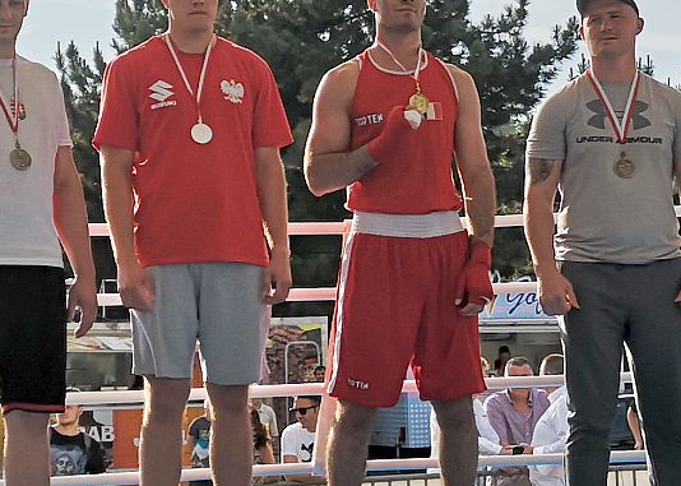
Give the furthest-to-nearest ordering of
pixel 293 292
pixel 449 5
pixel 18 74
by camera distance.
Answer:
1. pixel 449 5
2. pixel 293 292
3. pixel 18 74

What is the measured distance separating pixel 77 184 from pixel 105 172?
0.42ft

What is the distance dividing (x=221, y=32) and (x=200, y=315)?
58.0 ft

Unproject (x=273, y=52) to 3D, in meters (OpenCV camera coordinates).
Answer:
(-1.05, -2.99, 20.47)

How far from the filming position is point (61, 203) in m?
3.93

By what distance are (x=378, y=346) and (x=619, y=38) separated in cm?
121

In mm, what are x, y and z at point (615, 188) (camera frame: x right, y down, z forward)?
(838, -167, 3932)

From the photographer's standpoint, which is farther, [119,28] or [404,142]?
[119,28]

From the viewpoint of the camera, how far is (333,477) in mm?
3914

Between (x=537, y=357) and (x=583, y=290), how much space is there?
15182 millimetres

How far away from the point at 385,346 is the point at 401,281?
199mm

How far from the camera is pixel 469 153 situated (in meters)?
4.07

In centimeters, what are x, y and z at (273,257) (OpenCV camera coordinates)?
(-20, 4, 393)

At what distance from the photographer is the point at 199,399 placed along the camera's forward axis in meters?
4.69

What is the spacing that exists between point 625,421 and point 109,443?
5.75 m

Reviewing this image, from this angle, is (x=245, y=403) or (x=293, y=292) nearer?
(x=245, y=403)

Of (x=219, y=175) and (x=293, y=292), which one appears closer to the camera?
(x=219, y=175)

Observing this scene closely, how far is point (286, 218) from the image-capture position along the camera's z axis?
13.3 ft

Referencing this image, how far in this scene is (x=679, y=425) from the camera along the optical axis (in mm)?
3932

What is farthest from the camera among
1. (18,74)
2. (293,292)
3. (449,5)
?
(449,5)

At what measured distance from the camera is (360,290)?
12.7 feet

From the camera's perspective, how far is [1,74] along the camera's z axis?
12.3ft

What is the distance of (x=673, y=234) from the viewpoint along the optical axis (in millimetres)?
3983
